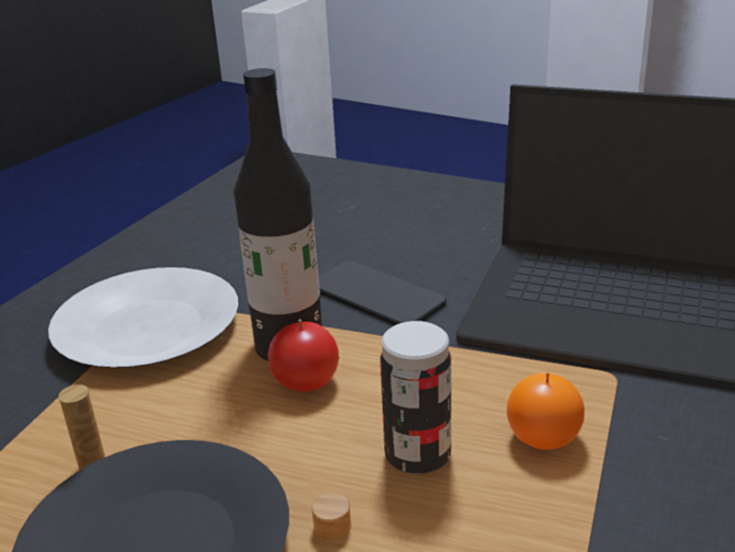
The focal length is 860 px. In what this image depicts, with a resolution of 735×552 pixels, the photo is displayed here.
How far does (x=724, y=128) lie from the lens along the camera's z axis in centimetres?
94.8

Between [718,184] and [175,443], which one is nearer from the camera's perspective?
[175,443]

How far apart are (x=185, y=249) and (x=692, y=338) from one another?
64.7 centimetres

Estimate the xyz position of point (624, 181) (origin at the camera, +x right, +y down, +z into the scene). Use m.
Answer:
(0.303, -0.111, 1.010)

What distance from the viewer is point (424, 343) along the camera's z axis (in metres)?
0.703

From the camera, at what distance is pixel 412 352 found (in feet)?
2.273

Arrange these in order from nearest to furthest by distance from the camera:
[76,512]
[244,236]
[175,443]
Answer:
[76,512] → [175,443] → [244,236]

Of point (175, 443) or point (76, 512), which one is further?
point (175, 443)

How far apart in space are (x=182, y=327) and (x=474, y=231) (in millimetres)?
418

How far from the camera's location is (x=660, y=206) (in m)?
1.007

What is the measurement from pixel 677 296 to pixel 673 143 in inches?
6.82

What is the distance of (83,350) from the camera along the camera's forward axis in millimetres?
926

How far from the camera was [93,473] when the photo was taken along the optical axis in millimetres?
745

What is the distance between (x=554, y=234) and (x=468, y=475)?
417mm

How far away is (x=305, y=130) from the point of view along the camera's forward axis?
8.801ft

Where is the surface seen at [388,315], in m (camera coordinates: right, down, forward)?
(0.023, 0.044, 0.969)

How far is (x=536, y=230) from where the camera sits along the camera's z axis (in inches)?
42.27
